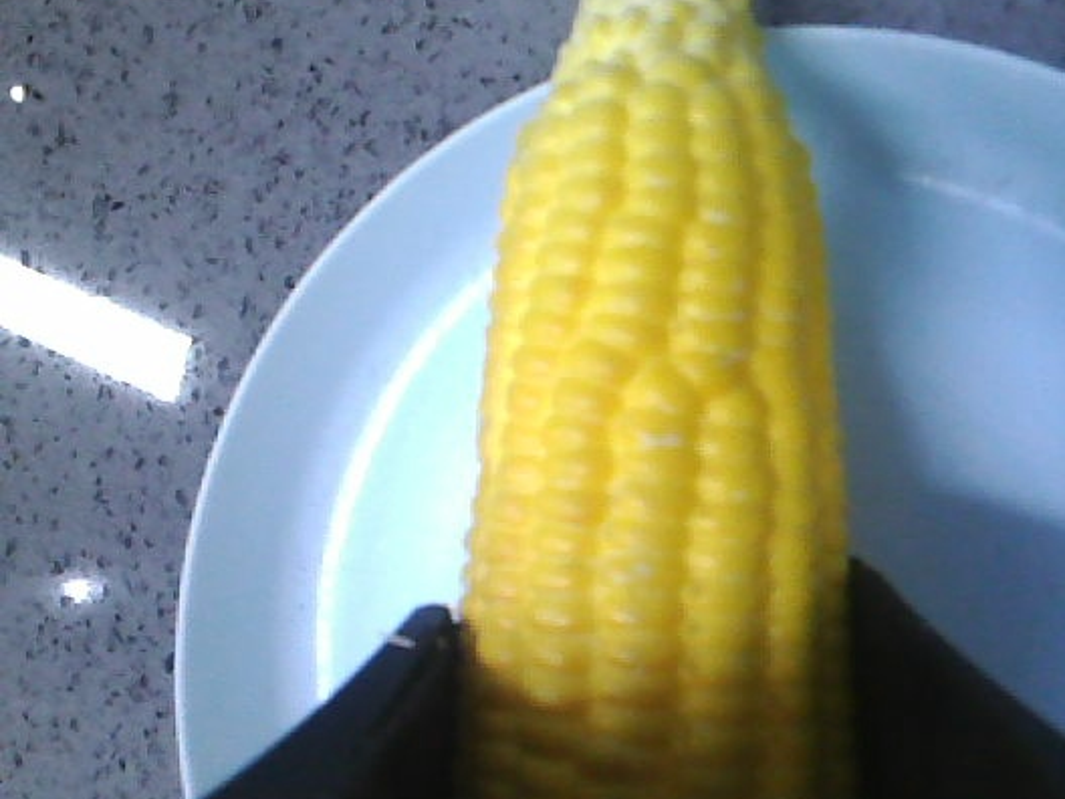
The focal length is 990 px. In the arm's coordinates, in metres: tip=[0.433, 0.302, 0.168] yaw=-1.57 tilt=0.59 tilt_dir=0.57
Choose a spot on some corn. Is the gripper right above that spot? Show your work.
Corn: pixel (656, 757)
Where the gripper would land: (664, 675)
Error right in the image ≈ 0.005 m
Error up in the image ≈ -0.005 m
Image right, in the arm's axes = (cos(yaw), sin(yaw)) = (cos(-1.57), sin(-1.57)) = (0.001, -1.000)
Image up, in the arm's axes = (-sin(yaw), cos(yaw)) = (1.000, 0.001)
Move = error right × image right + error up × image up = 0.005 × (0.001, -1.000) + (-0.005) × (1.000, 0.001) = (-0.005, -0.005) m
New position = tip + move = (0.433, 0.302) + (-0.005, -0.005) = (0.428, 0.297) m
Length of the move = √((-0.005)² + (-0.005)²) = 0.007 m
Lined up (within 0.02 m)? 0.007 < 0.02, so yes
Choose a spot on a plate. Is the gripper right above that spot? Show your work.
Plate: pixel (1063, 275)
Where the gripper would land: (664, 675)
Error right in the image ≈ 0.047 m
Error up in the image ≈ 0.050 m
Image right, in the arm's axes = (cos(yaw), sin(yaw)) = (cos(-1.57), sin(-1.57)) = (0.001, -1.000)
Image up, in the arm's axes = (-sin(yaw), cos(yaw)) = (1.000, 0.001)
Move = error right × image right + error up × image up = 0.047 × (0.001, -1.000) + 0.050 × (1.000, 0.001) = (0.050, -0.047) m
New position = tip + move = (0.433, 0.302) + (0.050, -0.047) = (0.483, 0.255) m
Length of the move = √(0.050² + (-0.047)²) = 0.069 m
Lined up (within 0.02 m)? 0.069 ≥ 0.02, so no
